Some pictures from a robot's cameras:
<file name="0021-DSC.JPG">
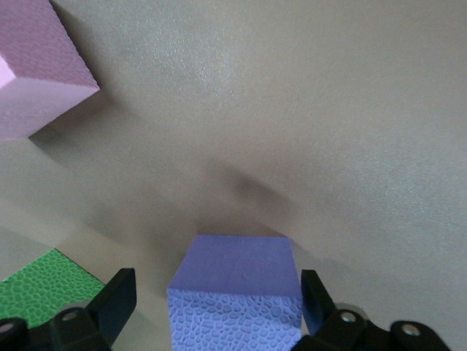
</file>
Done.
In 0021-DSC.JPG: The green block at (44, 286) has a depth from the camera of 17.4 cm.
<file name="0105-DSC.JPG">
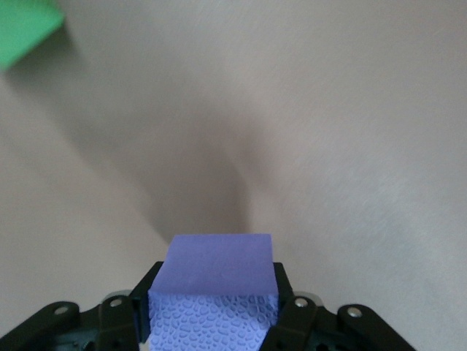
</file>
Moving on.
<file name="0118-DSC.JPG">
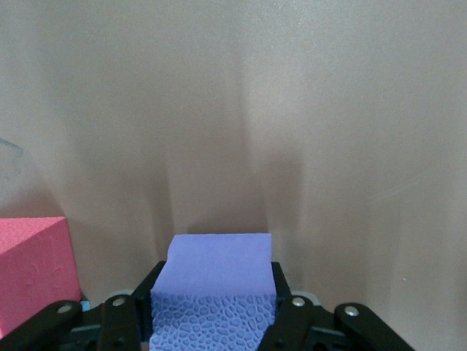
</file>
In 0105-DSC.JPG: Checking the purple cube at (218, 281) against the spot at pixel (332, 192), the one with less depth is the purple cube at (218, 281).
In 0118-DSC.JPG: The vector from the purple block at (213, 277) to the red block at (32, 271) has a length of 10.3 cm.
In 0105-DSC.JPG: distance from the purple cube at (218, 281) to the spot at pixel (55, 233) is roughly 19.0 cm
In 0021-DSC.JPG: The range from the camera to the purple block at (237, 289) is 12.8 cm.
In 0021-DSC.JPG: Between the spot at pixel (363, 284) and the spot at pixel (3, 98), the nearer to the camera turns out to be the spot at pixel (3, 98).
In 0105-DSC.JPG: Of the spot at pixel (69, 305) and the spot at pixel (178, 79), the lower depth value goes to the spot at pixel (69, 305).
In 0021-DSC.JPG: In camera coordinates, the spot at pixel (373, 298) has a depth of 18.3 cm.
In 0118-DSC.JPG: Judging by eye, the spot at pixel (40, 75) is 16.3 cm from the camera.
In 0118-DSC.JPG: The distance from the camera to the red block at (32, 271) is 15.3 cm.
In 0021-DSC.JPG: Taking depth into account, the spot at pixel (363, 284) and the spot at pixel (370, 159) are 8.1 cm apart.
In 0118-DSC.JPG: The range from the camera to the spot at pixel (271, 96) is 16.1 cm.
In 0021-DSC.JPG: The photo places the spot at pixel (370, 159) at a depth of 16.3 cm.
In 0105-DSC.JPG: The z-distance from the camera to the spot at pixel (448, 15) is 16.7 cm.
